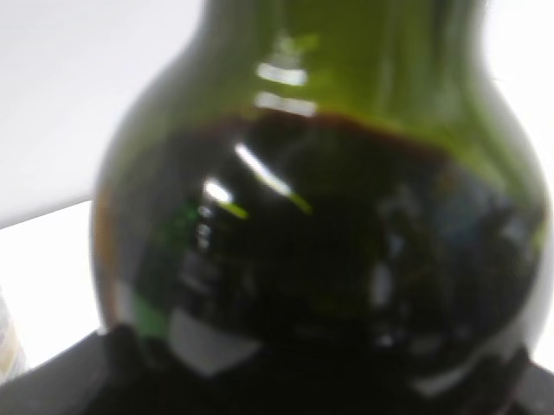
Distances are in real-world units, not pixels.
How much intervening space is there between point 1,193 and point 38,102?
0.073 metres

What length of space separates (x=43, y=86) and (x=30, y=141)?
0.134 feet

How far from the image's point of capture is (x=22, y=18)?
0.859ft

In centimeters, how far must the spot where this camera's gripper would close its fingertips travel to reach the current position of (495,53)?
63.3

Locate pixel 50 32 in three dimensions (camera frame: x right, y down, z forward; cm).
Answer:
(-14.7, -10.5, 27.5)

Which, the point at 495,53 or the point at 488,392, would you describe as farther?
the point at 495,53

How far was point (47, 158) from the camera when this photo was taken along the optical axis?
0.313m

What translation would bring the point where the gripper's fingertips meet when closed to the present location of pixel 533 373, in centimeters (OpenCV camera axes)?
(4.3, -0.1, -4.4)

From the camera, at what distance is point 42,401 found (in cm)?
6.3

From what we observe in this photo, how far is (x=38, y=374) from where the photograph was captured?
7.2 centimetres

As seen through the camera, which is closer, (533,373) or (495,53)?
(533,373)

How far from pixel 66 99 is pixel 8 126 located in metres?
0.041

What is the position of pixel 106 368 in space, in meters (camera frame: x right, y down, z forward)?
(-0.030, 0.030, 0.075)

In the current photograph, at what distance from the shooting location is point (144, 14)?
12.22 inches

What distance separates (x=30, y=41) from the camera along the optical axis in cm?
27.1

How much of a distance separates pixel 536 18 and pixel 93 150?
57.2cm

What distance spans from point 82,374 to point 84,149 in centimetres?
29.0

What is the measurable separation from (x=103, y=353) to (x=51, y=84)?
0.266 m

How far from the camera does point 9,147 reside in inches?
11.53

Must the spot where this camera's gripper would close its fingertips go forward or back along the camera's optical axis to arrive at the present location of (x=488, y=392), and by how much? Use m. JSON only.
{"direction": "back", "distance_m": 0.050}

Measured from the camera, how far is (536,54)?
582 mm

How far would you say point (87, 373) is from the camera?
0.072 m

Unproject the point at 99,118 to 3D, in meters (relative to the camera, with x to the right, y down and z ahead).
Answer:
(-0.137, -0.059, 0.325)
